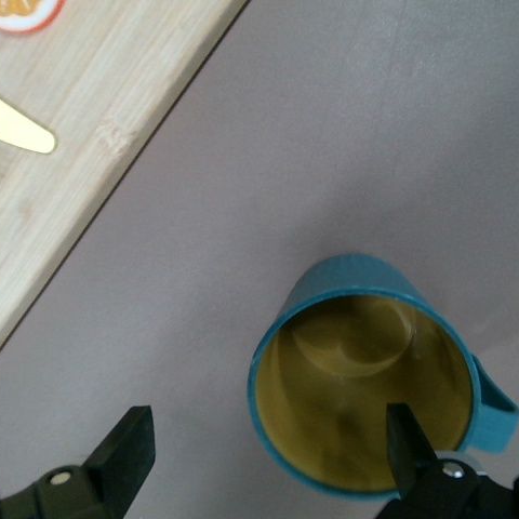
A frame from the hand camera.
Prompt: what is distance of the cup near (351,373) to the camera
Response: 0.240 m

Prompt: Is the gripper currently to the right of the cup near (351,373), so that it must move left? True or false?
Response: false

